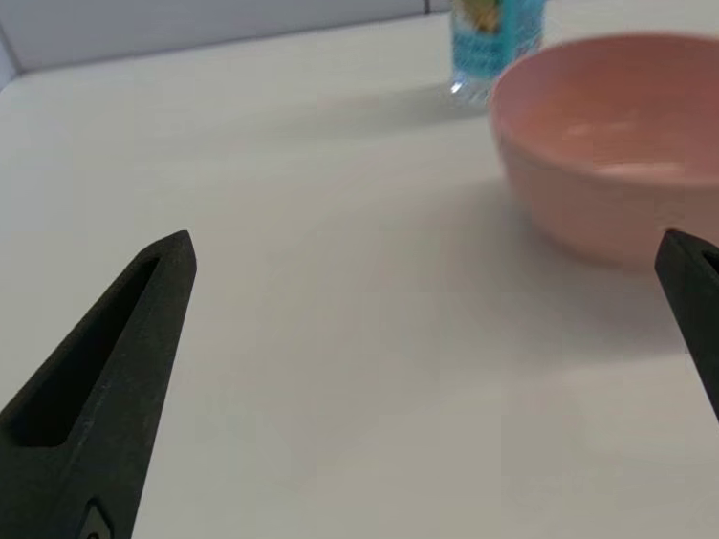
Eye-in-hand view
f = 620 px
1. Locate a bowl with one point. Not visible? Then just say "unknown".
x=664, y=140
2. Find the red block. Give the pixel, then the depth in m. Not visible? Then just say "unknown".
unknown
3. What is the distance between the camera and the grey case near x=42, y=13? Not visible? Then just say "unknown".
unknown
